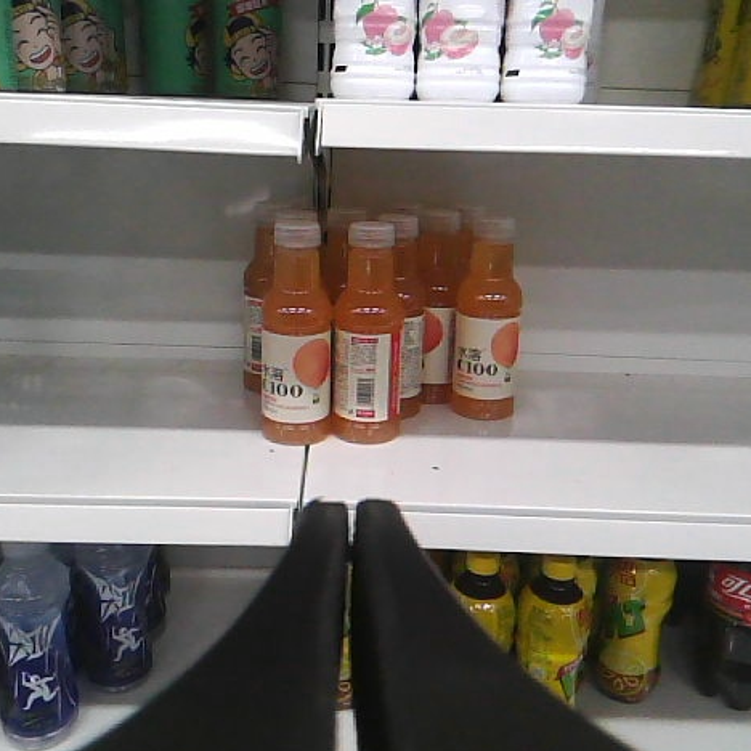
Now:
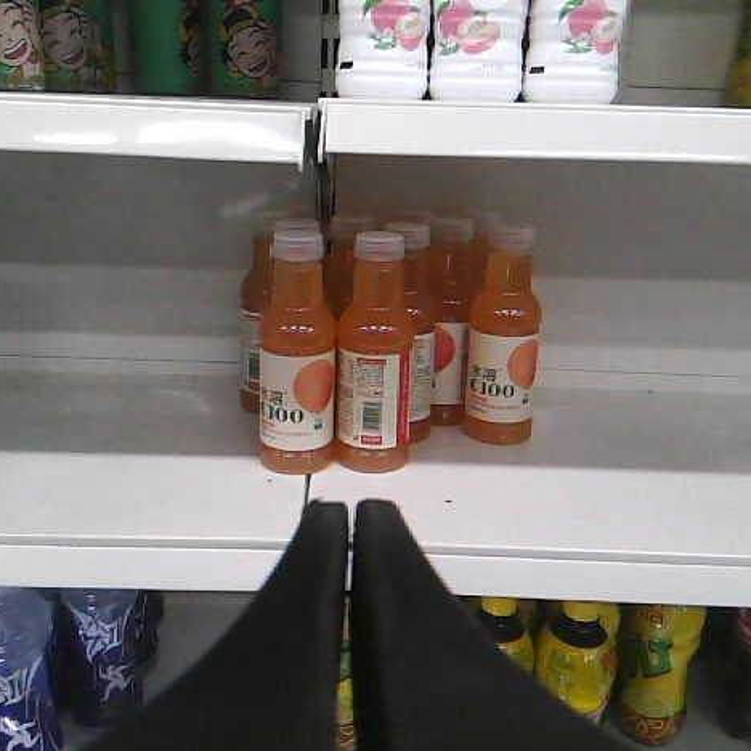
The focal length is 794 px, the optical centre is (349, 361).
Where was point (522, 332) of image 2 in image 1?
[504, 315]
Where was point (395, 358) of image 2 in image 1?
[387, 337]
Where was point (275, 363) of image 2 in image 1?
[275, 342]
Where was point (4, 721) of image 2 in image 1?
[25, 675]
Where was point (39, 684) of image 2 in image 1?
[57, 641]
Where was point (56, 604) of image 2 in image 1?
[73, 569]
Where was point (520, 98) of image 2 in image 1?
[499, 99]
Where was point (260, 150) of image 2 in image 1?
[261, 145]
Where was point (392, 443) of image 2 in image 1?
[384, 416]
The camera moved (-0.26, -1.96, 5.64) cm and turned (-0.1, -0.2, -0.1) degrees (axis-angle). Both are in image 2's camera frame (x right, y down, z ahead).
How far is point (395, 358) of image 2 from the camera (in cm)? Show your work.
Same point in image 1: (387, 337)
Lens distortion: small
Without the rotation = (387, 337) rotated by (0.1, 0.2, 0.1) degrees = (390, 336)
Parallax in y = 336 - 358 = -22 px
Pixels from centre = 336 - 361 = -25 px
Depth = (focal length * move down - pixels from centre * move ahead) / parallax = (794 * (-1.96) - (-25) * 5.64) / (-22) = (-1556.24 - (-141)) / (-22) = -1415.24 / (-22) = 64.3 cm
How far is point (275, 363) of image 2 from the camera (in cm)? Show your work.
Same point in image 1: (275, 342)
Lens distortion: small
Without the rotation = (275, 342) rotated by (0.1, 0.2, 0.1) degrees = (278, 340)
Parallax in y = 340 - 363 = -23 px
Pixels from centre = 340 - 361 = -21 px
Depth = (focal length * move down - pixels from centre * move ahead) / parallax = (794 * (-1.96) - (-21) * 5.64) / (-23) = (-1556.24 - (-118.44)) / (-23) = -1437.8 / (-23) = 62.5 cm
